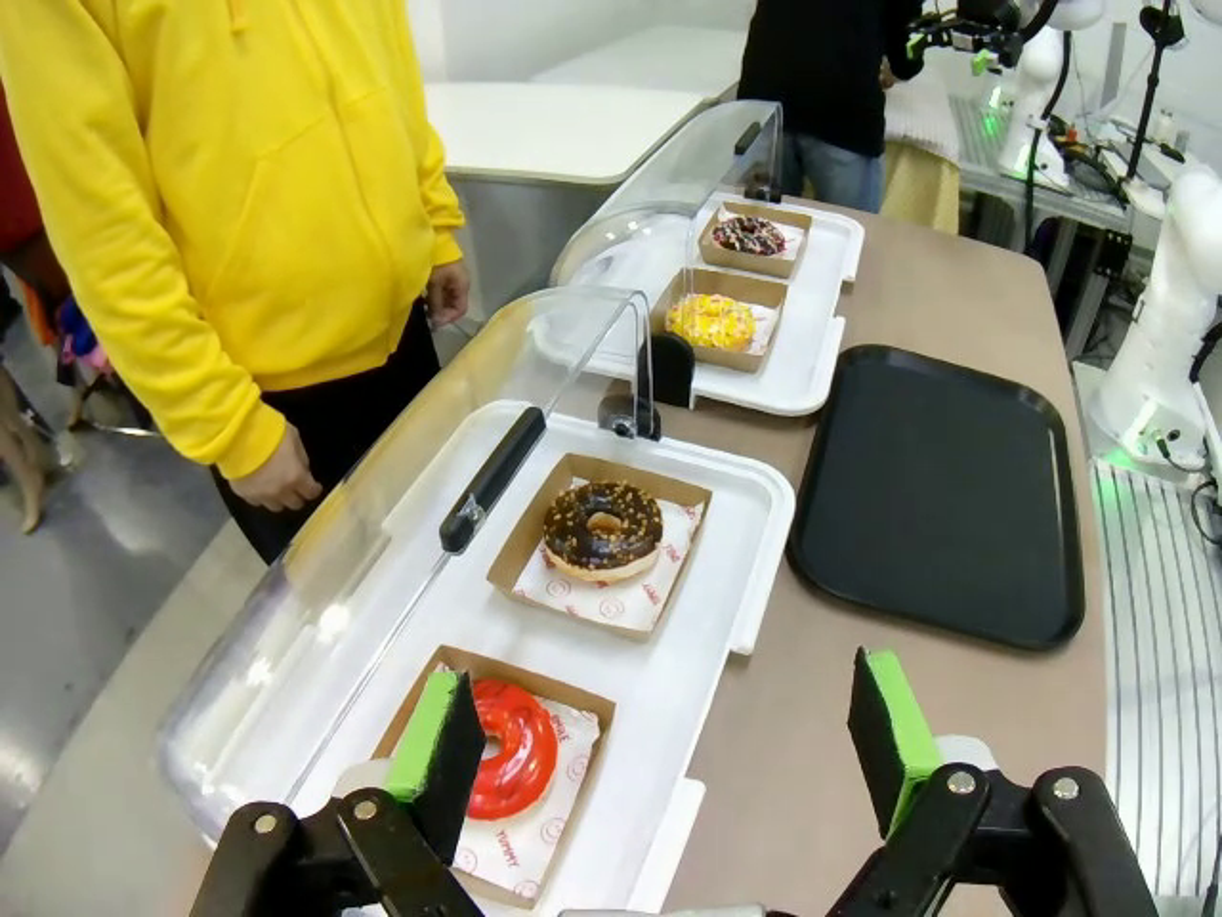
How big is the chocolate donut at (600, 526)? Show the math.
Actual size: about 8.9 cm
Edges: (545, 532), (661, 532)
Size in pixels = 661 - 545 = 116 px
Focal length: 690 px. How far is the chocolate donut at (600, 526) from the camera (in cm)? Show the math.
Depth = focal length * actual size / size in pixels = 690 * 8.9 / 116 = 52.9 cm
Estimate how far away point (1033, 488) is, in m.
0.581
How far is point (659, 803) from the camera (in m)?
0.395
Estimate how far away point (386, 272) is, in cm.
69.3
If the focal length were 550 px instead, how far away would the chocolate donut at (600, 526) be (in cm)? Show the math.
Depth = focal length * actual size / size in pixels = 550 * 8.9 / 116 = 42.2 cm
